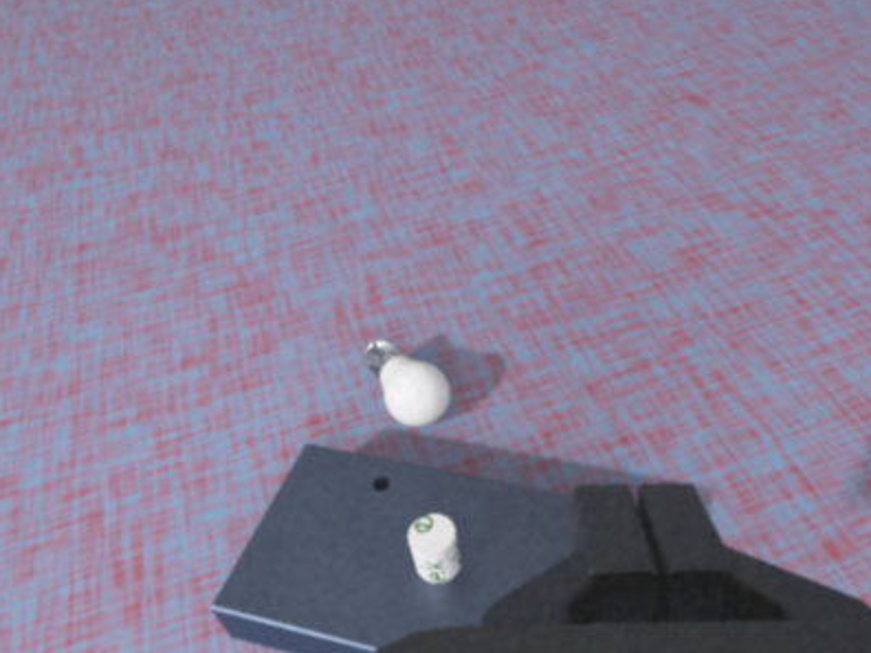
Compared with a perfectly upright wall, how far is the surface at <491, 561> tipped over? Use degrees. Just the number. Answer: 90
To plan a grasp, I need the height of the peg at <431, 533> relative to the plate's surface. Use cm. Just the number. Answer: 1.4
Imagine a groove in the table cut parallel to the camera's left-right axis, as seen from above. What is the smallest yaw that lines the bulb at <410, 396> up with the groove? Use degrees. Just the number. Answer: 57
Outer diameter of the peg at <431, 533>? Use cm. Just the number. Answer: 1.2
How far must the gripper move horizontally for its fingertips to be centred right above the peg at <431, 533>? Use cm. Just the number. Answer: 5.6
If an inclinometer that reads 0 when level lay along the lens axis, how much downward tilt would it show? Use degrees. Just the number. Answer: 42
